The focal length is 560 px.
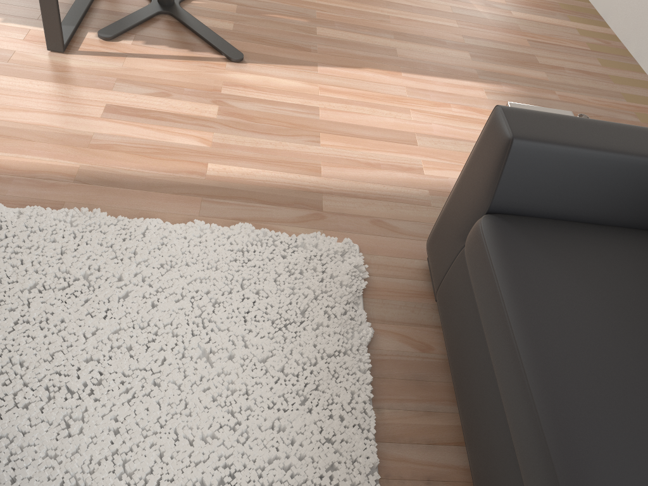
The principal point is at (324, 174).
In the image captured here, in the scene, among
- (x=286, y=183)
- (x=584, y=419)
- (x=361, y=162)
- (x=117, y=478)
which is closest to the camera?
(x=584, y=419)

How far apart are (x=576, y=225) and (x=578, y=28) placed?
2.49 metres

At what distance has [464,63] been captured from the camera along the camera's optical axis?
2891mm

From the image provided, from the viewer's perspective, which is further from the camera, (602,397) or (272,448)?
(272,448)

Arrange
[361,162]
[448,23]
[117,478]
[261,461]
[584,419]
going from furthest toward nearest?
[448,23] > [361,162] > [261,461] > [117,478] > [584,419]

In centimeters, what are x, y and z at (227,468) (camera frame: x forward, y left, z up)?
(126, 22, -67)

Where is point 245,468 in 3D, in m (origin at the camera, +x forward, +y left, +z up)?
(1.27, 0.18, -0.67)

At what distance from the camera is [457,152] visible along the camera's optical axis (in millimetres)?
2336

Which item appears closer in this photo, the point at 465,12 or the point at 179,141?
the point at 179,141

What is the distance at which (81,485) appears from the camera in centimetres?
119

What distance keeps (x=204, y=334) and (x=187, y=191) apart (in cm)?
56

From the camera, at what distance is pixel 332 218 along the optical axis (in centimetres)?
193

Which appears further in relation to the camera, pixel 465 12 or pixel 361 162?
pixel 465 12

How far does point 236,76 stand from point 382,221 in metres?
0.95

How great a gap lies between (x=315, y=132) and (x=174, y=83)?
0.62 meters

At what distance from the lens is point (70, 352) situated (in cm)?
138

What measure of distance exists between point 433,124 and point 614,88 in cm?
126

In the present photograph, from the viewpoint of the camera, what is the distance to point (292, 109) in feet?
7.62

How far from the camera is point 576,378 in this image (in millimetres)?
1098

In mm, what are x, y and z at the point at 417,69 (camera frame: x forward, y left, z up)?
(2754, -465, 515)

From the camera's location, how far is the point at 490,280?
129 cm

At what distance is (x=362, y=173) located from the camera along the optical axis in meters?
2.13

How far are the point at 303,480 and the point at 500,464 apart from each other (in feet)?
1.45
